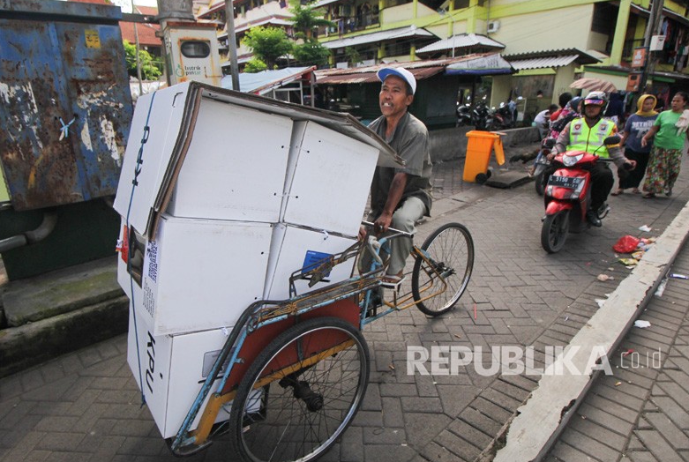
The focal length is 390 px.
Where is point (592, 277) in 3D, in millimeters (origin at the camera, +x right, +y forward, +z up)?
(2605, 4184, -488)

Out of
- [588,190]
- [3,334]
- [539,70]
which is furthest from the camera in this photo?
[539,70]

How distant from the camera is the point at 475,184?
8.26 metres

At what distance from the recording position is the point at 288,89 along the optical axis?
14.1 metres

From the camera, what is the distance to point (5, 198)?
15.4 feet

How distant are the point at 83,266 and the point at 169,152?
117 inches

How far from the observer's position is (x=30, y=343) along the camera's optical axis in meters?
2.78

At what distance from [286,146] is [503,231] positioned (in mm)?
4646

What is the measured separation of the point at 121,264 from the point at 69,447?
3.66ft

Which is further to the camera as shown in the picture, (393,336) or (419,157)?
(393,336)

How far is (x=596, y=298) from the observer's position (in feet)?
12.3

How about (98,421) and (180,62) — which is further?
(180,62)

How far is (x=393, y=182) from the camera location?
2684 millimetres

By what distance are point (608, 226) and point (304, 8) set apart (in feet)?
81.0

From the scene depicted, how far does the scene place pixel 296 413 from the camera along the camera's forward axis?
2379mm

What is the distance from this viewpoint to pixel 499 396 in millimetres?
2541

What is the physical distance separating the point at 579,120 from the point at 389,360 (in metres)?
4.09

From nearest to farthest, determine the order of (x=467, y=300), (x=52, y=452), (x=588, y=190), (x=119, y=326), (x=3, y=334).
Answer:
(x=52, y=452) < (x=3, y=334) < (x=119, y=326) < (x=467, y=300) < (x=588, y=190)

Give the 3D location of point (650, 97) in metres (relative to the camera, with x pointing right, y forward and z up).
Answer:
(5.04, 6.60, 2.20)

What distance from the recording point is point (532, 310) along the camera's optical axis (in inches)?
140

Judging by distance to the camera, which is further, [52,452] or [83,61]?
[83,61]

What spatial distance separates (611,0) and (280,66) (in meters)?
19.6

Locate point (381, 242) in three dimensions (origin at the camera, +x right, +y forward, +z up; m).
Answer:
(0.24, 2.56, -0.08)
